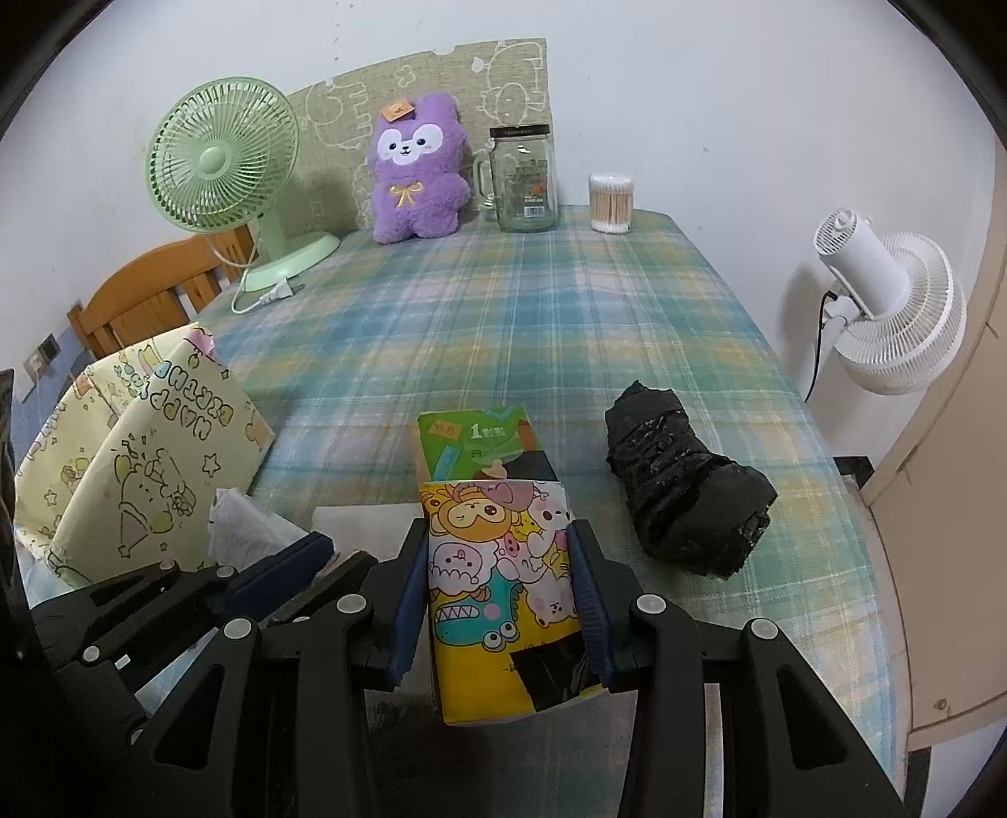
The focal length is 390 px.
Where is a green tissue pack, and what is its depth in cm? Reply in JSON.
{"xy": [478, 440], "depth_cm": 16.7}
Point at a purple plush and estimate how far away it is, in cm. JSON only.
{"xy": [418, 170], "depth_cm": 40.4}
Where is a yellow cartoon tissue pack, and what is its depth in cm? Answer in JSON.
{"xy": [497, 585], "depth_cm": 10.1}
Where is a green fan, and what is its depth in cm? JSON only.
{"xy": [221, 163], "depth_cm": 28.2}
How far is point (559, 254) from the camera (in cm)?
38.0
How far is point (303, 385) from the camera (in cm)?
27.1
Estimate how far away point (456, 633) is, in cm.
9.1
